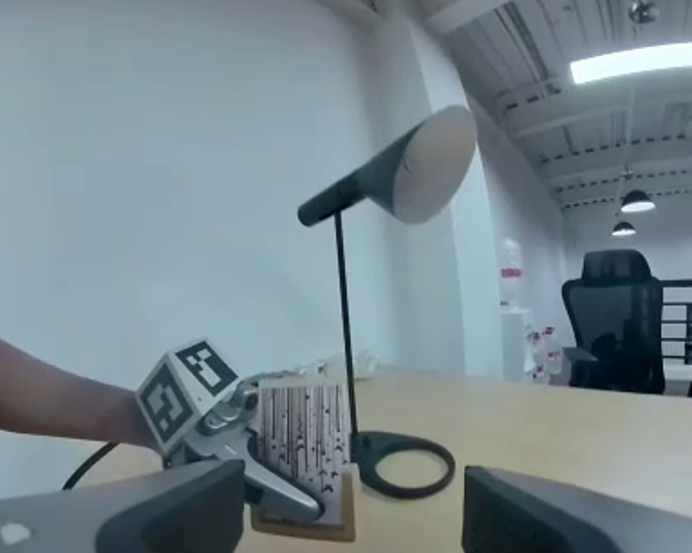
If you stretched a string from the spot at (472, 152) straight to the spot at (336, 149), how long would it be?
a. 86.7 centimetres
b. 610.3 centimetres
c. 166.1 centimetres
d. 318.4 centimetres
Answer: a
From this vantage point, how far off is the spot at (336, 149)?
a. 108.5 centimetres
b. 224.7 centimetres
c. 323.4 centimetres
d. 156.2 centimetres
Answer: a
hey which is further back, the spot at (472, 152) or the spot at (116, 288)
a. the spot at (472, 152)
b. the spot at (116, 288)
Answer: b
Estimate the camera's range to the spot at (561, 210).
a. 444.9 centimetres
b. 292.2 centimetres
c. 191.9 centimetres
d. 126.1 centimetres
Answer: a
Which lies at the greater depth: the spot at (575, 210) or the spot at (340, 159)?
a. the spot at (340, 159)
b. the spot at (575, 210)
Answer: b
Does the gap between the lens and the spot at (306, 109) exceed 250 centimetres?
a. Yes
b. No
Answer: b
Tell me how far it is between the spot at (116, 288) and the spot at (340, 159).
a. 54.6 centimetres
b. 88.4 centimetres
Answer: b
